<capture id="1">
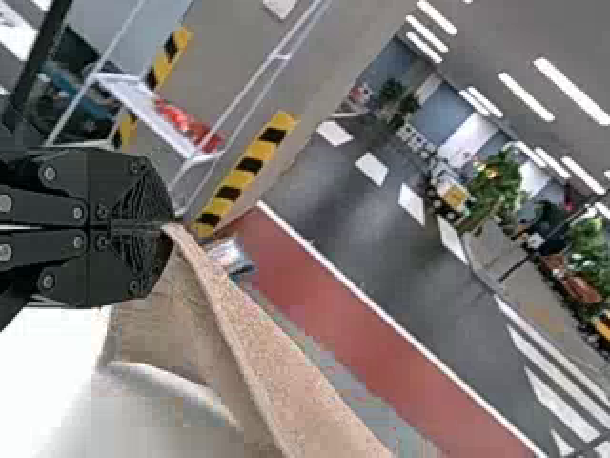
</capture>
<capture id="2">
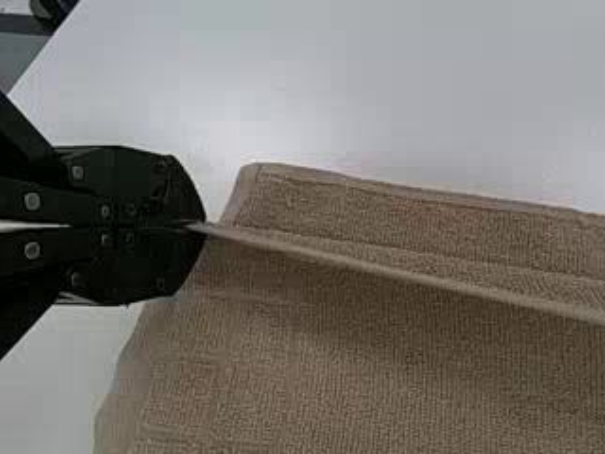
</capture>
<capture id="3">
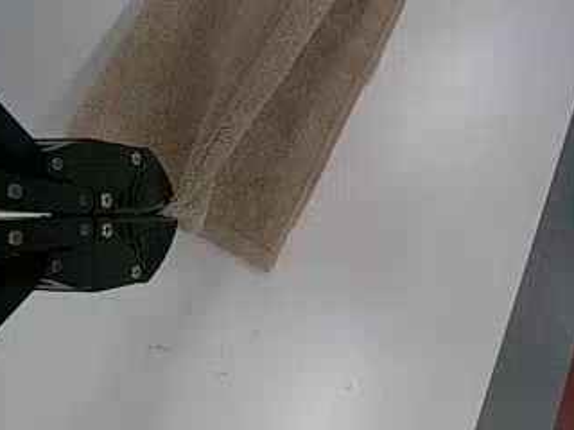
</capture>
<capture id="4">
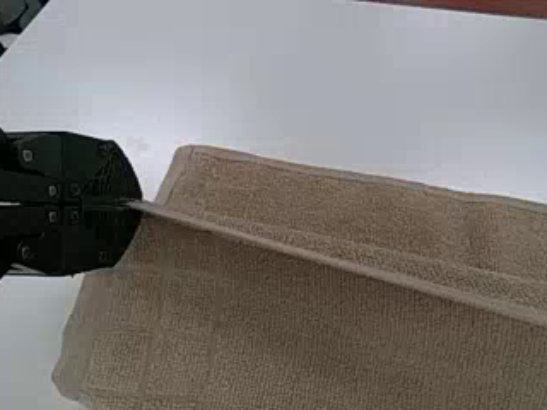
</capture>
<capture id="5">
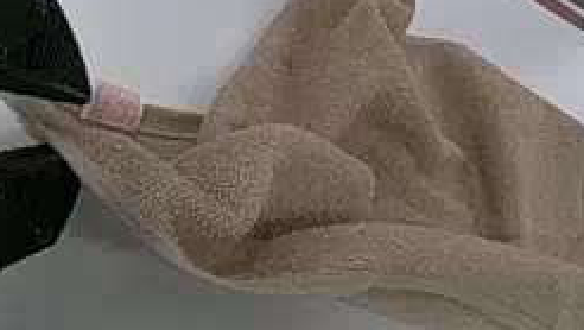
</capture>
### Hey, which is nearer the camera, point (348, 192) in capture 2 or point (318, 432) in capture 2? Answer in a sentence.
The nearer one is point (318, 432) in capture 2.

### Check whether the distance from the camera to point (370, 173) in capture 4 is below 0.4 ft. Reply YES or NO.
NO

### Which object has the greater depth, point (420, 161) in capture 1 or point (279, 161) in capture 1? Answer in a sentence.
That would be point (420, 161) in capture 1.

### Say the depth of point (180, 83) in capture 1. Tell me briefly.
Depth: 6.7 ft.

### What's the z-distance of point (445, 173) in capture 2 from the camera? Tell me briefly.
About 0.7 ft from the camera.

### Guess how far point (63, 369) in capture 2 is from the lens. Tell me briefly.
Around 0.7 ft.

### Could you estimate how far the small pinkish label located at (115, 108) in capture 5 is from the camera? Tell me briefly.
0.8 ft.

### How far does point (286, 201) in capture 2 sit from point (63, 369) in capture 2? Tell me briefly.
About 0.5 ft, straight-line.

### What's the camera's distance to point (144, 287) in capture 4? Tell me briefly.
0.7 ft from the camera.

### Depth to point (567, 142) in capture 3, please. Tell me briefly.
Looks like 5.6 ft.

